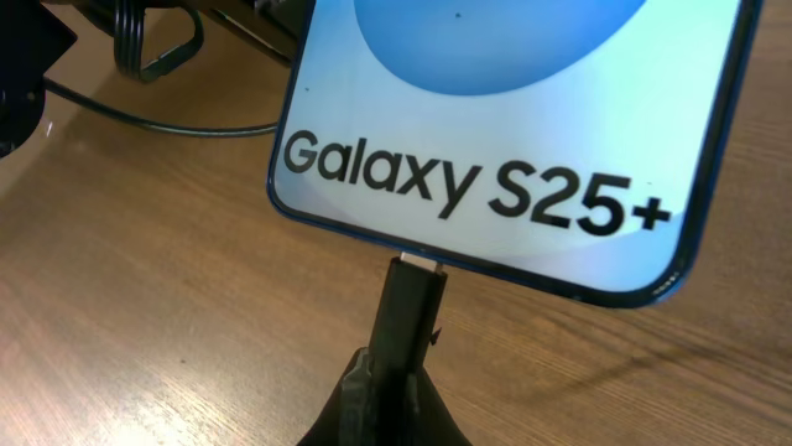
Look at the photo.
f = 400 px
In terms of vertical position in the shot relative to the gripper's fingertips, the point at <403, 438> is further down.
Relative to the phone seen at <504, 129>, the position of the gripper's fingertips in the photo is lower.
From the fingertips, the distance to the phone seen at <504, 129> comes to 6.1 centimeters.
